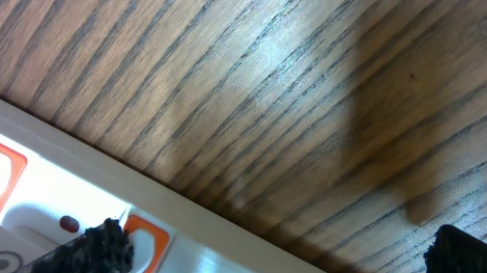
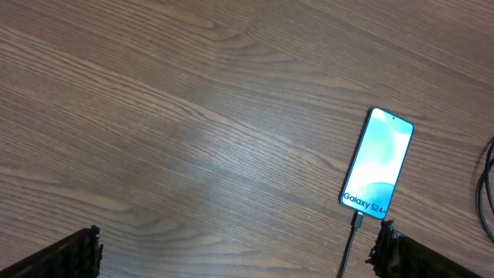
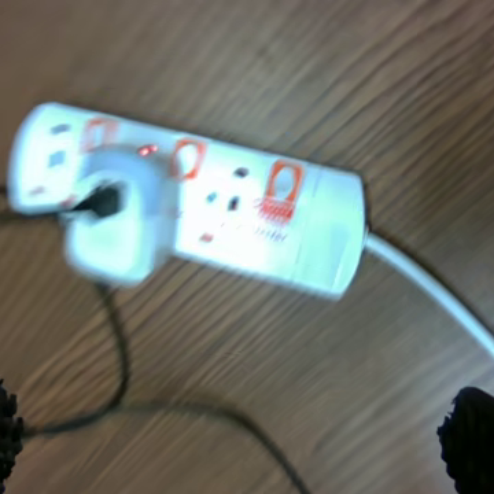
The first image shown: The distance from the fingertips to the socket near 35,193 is 82 mm.
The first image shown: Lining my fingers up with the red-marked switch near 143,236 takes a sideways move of 45 mm left.
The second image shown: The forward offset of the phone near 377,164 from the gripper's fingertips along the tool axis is 278 mm.
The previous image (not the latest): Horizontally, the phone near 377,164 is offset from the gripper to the right.
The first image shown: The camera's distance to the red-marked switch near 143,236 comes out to 100 mm.
